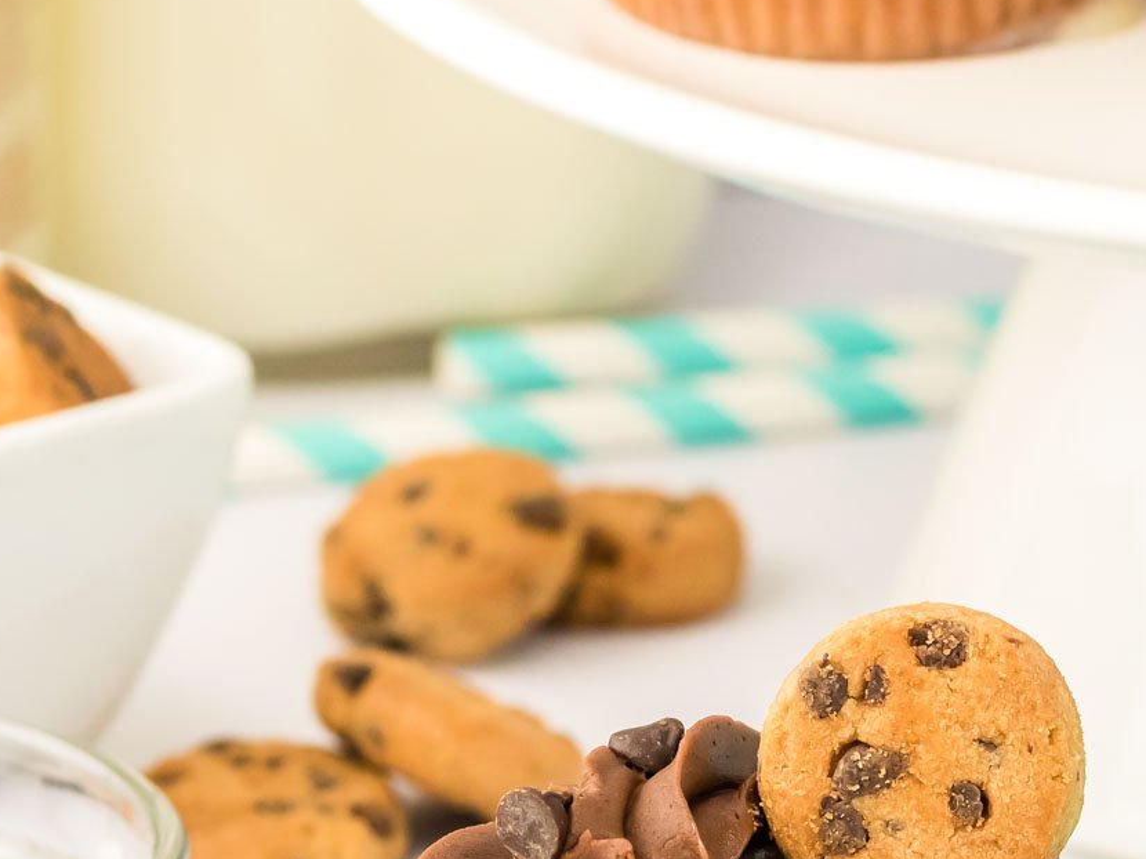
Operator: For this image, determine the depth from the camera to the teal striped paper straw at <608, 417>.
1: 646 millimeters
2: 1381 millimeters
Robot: 1
